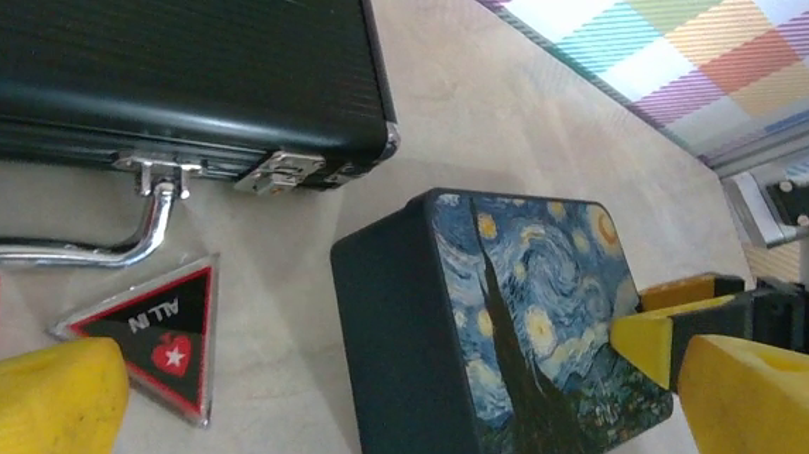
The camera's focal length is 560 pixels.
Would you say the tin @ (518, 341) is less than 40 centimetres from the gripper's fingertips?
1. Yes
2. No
1
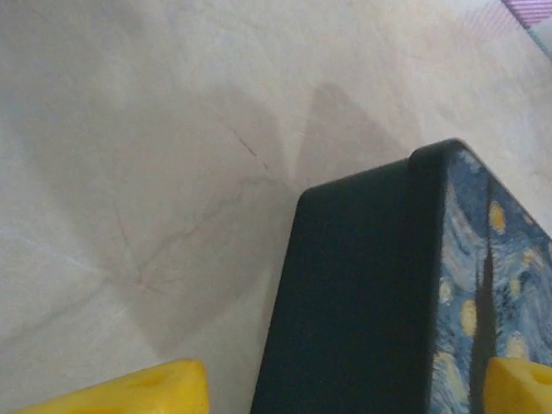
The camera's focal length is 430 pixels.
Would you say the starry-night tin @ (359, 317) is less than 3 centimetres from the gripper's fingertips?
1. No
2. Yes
1
